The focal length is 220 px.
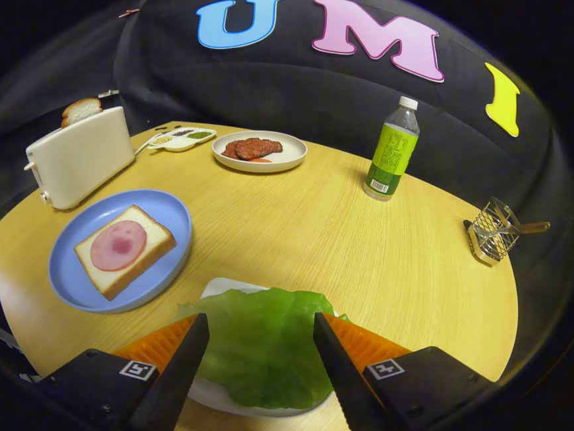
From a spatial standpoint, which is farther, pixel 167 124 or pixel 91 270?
pixel 167 124

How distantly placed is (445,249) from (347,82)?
503 millimetres

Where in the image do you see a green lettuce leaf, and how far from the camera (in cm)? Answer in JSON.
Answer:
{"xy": [260, 346], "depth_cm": 13.2}

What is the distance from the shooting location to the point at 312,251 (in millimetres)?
264

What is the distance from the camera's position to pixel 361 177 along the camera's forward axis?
1.482ft

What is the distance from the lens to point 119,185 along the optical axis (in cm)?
33.4

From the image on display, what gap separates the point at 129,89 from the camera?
63.5cm

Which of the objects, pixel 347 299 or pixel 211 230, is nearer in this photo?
pixel 347 299

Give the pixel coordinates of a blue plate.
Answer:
(74,286)

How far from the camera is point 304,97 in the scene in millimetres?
530

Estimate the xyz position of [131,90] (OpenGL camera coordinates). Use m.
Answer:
(-0.686, 0.697, -0.642)

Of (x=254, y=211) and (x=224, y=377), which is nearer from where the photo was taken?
(x=224, y=377)

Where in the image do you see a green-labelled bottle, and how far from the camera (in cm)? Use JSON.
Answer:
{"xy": [392, 151], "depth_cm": 31.0}

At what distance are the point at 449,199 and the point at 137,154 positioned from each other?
2.698 ft

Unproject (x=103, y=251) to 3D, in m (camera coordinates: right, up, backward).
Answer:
(-0.207, -0.042, -0.180)

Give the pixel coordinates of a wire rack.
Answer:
(491, 233)

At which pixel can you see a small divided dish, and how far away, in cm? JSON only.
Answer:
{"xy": [180, 138], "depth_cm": 48.8}

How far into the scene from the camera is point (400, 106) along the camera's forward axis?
0.883 ft

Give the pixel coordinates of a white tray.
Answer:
(222,288)

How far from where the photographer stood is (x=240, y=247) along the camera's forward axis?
253 mm

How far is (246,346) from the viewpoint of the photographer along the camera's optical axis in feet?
0.43

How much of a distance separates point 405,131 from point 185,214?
1.134 feet

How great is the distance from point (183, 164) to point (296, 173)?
237 mm
